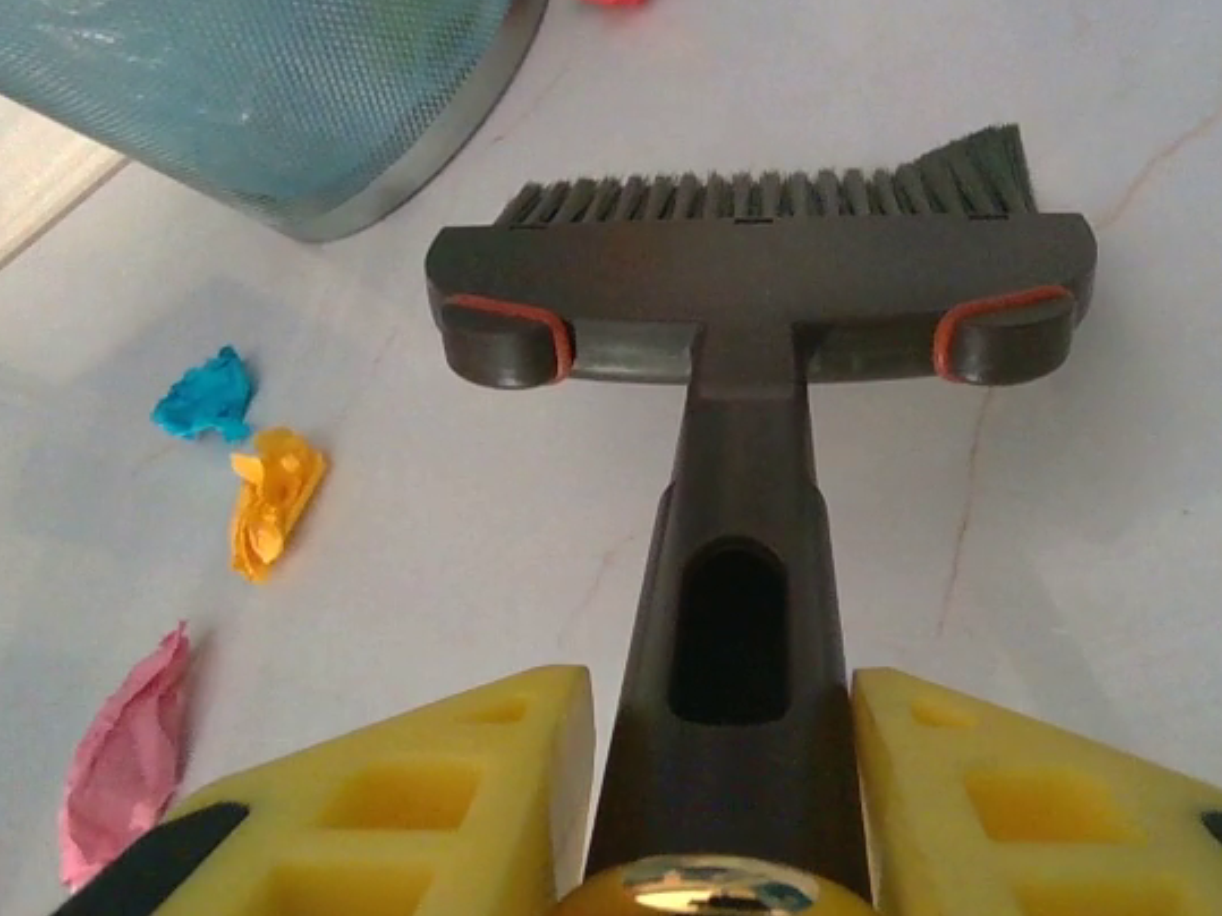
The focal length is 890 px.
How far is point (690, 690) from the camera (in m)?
0.086
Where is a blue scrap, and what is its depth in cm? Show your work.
Location: (209, 395)
Endpoints: (167, 391), (251, 396)
Apparent size = √((251 − 167)² + (396 − 391)²) = 84 px
Physical size ≈ 4.0 cm
Depth = focal length × physical size / apparent size = 890 × 4.0 / 84 = 42.4 cm
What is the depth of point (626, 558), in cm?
26.1
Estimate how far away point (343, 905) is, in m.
0.061
